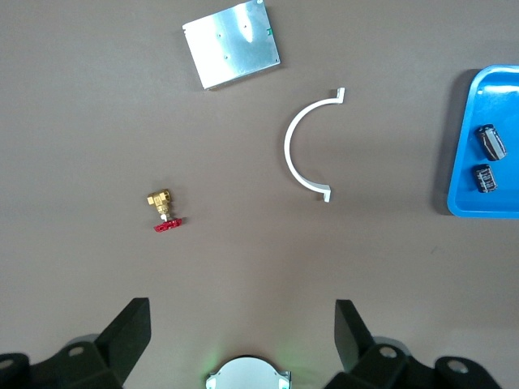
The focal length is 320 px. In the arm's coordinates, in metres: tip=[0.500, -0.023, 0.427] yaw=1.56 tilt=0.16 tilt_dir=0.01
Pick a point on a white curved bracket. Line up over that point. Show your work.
White curved bracket: pixel (319, 188)
Spot straight below the gripper: (255, 174)
Offset right in the picture ≈ 0.116 m
Offset up in the picture ≈ -0.025 m
Picture right, in the arm's axes = (cos(yaw), sin(yaw)) = (cos(1.56), sin(1.56)) = (0.011, 1.000)
Picture up, in the arm's axes = (-sin(yaw), cos(yaw)) = (-1.000, 0.011)
Move = offset right × picture right + offset up × picture up = 0.116 × (0.011, 1.000) + (-0.025) × (-1.000, 0.011) = (0.026, 0.116) m
New position = tip + move = (0.500, -0.023) + (0.026, 0.116) = (0.526, 0.093) m
Length of the move = √(0.026² + 0.116²) = 0.119 m
Lined up before moving (within 0.02 m)? 0.119 ≥ 0.02, so no
